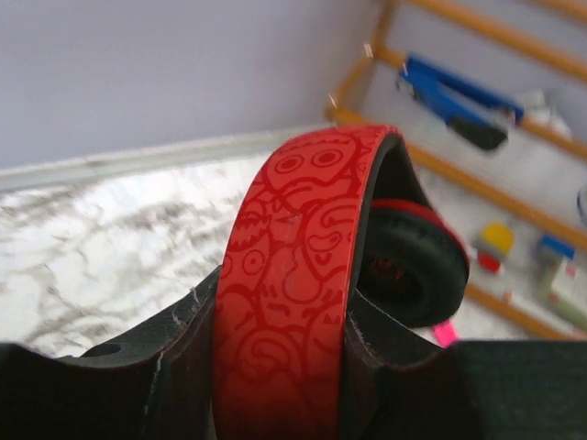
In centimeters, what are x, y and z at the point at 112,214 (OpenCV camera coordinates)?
(-24.7, -0.7, 54.3)

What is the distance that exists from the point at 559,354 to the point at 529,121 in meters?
0.529

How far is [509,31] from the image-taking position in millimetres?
340

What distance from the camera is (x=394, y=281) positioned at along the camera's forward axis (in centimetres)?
20.9

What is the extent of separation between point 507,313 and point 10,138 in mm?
685

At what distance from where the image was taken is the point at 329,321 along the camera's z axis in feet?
0.309

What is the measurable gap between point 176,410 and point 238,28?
0.462 metres

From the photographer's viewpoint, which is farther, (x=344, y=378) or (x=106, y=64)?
(x=106, y=64)

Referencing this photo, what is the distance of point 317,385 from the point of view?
93mm

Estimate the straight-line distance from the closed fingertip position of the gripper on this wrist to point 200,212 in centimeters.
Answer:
42.9

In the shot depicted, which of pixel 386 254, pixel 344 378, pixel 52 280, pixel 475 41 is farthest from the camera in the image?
pixel 475 41

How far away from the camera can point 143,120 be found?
550 mm

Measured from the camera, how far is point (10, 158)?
1.799ft

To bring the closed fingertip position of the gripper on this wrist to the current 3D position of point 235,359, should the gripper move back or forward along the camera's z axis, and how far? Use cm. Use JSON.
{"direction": "back", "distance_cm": 4.8}

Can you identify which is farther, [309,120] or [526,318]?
[309,120]

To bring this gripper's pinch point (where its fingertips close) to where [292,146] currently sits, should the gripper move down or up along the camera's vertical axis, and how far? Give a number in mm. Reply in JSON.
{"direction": "up", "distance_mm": 45}

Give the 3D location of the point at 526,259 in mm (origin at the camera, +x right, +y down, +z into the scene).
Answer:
(333, 57, 559)

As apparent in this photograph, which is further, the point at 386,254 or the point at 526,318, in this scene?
the point at 526,318

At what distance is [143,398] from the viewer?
0.188 feet

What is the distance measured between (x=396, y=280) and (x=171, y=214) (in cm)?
41.1

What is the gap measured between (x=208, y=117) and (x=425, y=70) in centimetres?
30.1

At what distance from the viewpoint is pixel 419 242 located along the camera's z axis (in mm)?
192

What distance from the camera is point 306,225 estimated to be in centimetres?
10.5

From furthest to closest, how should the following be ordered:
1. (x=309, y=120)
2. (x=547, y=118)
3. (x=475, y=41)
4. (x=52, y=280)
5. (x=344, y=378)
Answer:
(x=547, y=118) > (x=309, y=120) > (x=475, y=41) > (x=52, y=280) > (x=344, y=378)

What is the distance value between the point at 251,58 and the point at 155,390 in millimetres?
495

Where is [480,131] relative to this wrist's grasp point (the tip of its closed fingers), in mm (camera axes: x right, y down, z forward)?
(216, -121, 295)

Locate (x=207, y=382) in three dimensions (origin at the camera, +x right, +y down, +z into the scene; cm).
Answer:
(-2.2, 4.1, 9.9)
